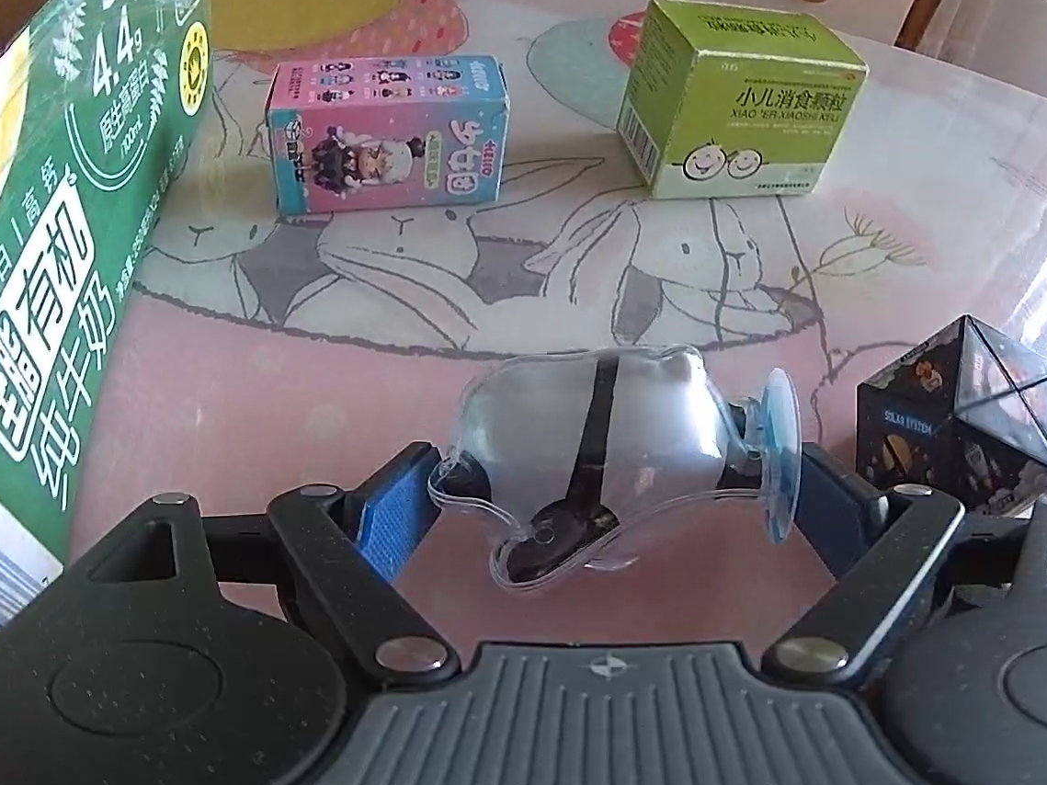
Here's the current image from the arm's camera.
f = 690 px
Q1. Would you need to subtract from the pink carton at 365,132's x-coordinate to reach the centre's x?
A1. No

Q2. If you faced the camera, which of your ears, right or left, would be nearer to the pink carton at 365,132?
A2. Right

Q3. To push the cardboard box at 737,99 aside, should the gripper travel along the left or right part of the frame?
A3. Right

